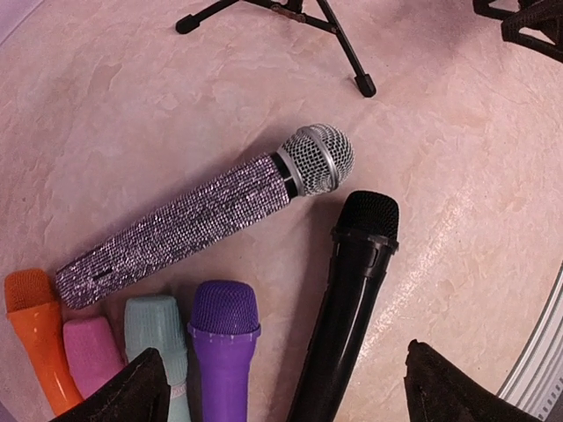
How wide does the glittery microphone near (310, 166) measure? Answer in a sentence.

To grasp the glittery microphone near (310, 166), the gripper must open about 3.7 centimetres.

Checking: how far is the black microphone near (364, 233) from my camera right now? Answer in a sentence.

Measured from the camera, the black microphone near (364, 233) is 19.5 centimetres away.

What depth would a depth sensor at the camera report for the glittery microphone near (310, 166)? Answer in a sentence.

In this image, the depth of the glittery microphone near (310, 166) is roughly 19.9 centimetres.

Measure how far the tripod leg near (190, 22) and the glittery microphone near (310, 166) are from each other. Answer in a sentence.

The straight-line distance between the tripod leg near (190, 22) and the glittery microphone near (310, 166) is 18.4 centimetres.

